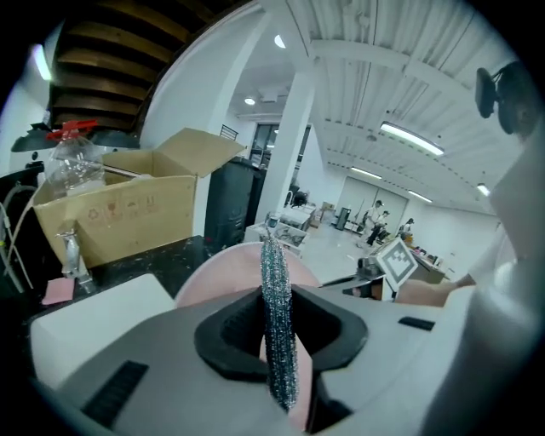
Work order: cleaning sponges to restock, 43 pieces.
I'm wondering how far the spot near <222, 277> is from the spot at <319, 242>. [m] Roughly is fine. 3.5
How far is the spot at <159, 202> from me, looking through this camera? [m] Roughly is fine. 0.3
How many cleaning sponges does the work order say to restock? The work order says to restock 43 pieces.
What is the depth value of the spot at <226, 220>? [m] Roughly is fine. 1.1
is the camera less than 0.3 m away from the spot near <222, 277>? Yep.
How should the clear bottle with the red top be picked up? Grip it gently around its body and keep it upright, without squeezing the red top.
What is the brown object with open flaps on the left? A cardboard box
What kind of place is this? It is a large indoor room with white walls, a white ceiling and bright strip lights.
